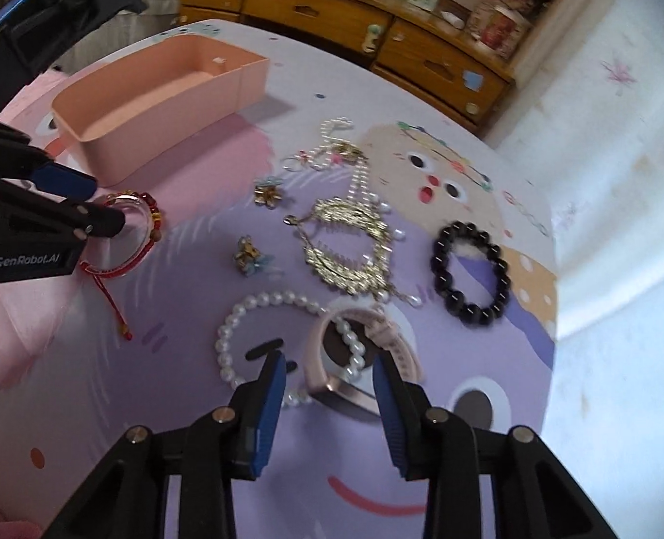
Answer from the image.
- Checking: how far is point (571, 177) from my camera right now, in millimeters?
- about 323 millimeters
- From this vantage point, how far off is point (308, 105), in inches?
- about 10.7 inches
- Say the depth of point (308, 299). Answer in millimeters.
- about 172 millimeters
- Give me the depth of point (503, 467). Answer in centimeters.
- about 5.1 centimeters
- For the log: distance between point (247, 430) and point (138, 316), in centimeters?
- about 11.3 centimeters
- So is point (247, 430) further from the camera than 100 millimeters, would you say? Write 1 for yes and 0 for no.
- 0
